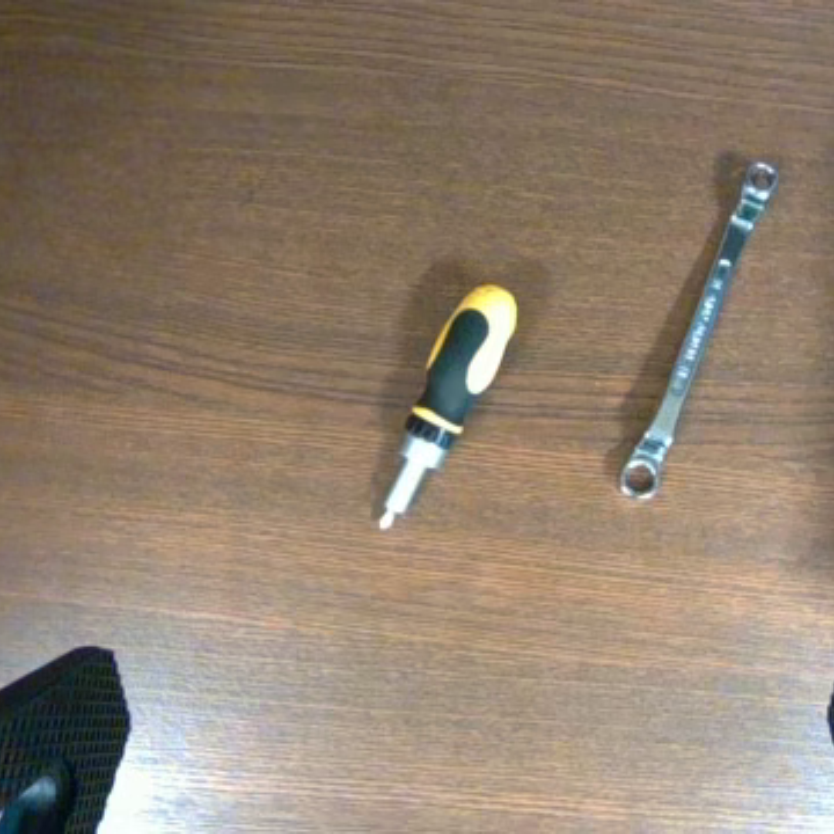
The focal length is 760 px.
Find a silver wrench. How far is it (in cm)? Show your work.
Position in the image: (645, 464)
Edges: (633, 497), (762, 162)
Span in the image = √((762 − 633)² + (497 − 162)²) = 359 px
Real span ≈ 16.8 cm
Distance from the camera = focal length × real span / span in the image = 760 × 16.8 / 359 = 35.6 cm
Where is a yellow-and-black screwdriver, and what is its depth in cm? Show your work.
Position in the image: (478, 327)
Edges: (382, 526), (501, 287)
Span in the image = √((501 − 382)² + (526 − 287)²) = 267 px
Real span ≈ 12.0 cm
Distance from the camera = focal length × real span / span in the image = 760 × 12.0 / 267 = 34.2 cm
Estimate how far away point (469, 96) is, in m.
0.366
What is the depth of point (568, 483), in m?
0.351
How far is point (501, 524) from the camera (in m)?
0.350
